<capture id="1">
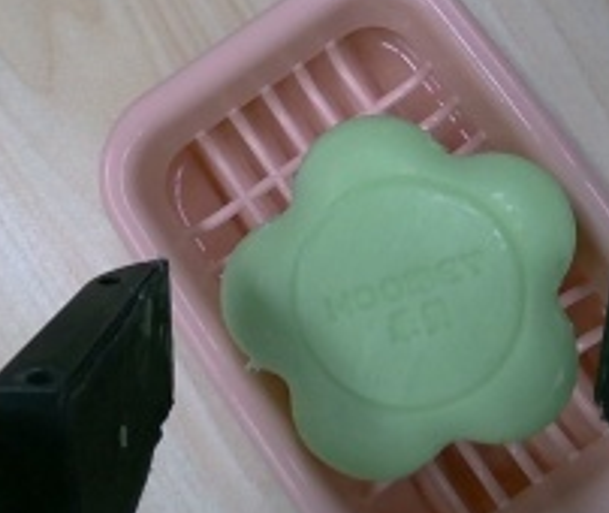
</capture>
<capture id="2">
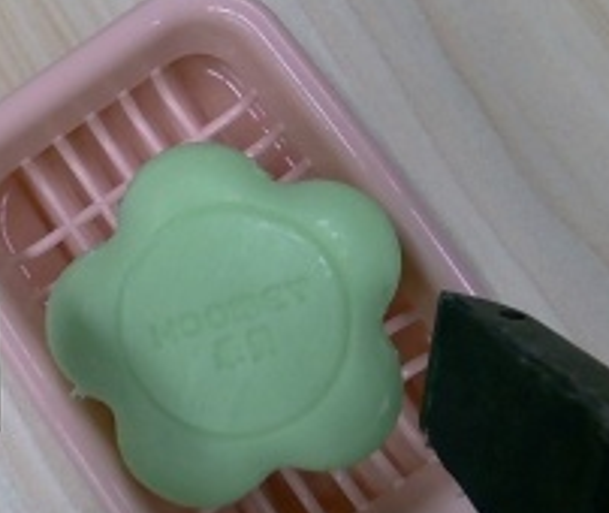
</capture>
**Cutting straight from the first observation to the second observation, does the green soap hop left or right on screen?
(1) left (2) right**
1

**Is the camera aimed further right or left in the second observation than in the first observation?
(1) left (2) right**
2

